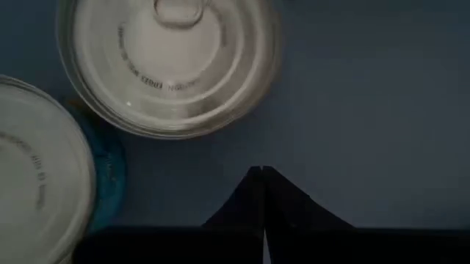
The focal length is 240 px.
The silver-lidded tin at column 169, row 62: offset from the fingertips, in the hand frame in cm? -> You'd move 4 cm left, 5 cm up and 1 cm forward.
